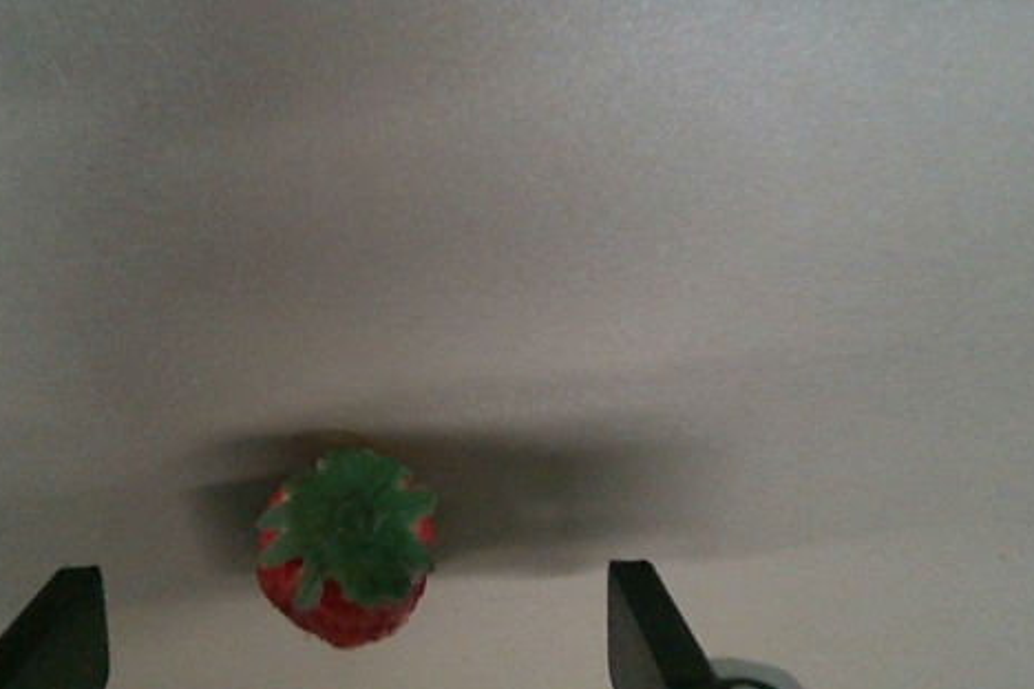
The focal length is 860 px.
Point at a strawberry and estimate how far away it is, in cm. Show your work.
Pixel: (347, 528)
Edges: (299, 626), (396, 463)
Apparent size = sqrt((396 - 299)^2 + (626 - 463)^2) = 190 px
Physical size ≈ 3.1 cm
Depth = focal length * physical size / apparent size = 860 * 3.1 / 190 = 14.0 cm
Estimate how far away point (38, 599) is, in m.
0.135
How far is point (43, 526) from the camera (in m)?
0.163
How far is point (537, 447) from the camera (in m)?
0.157
